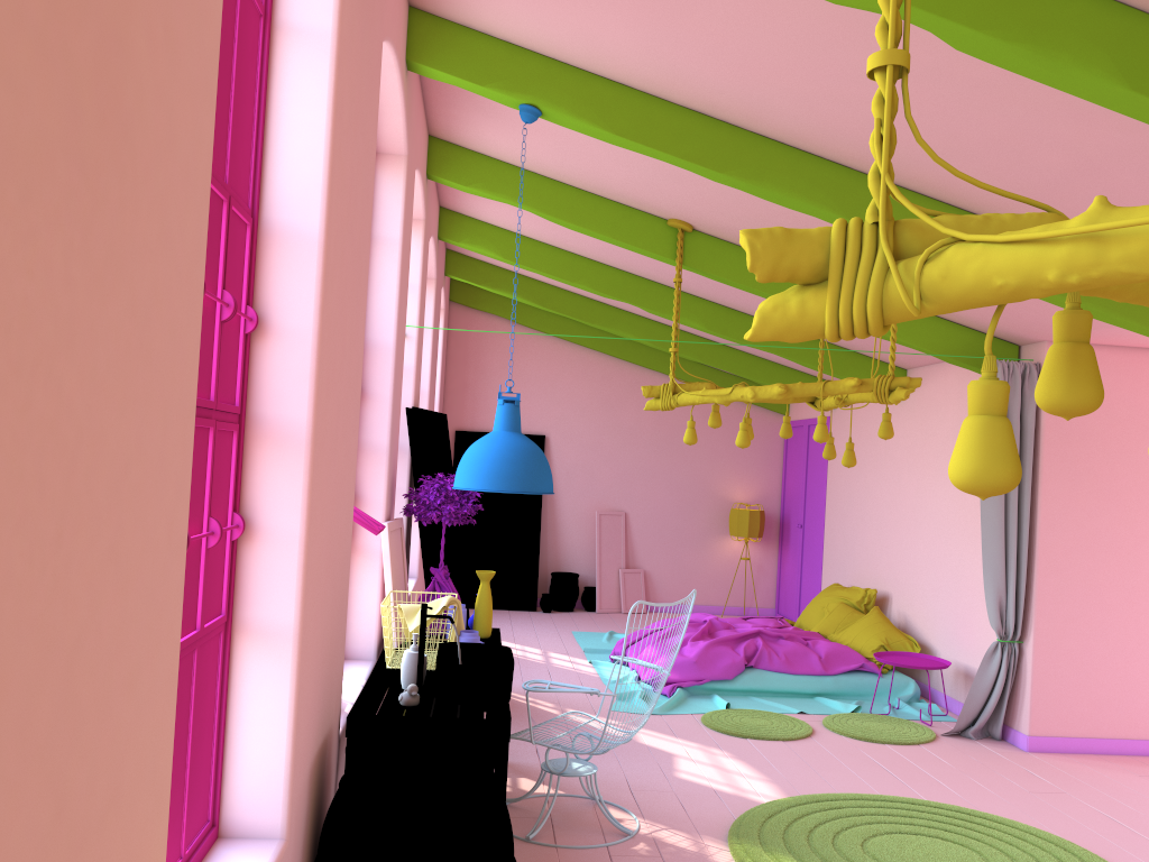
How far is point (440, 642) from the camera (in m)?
4.338
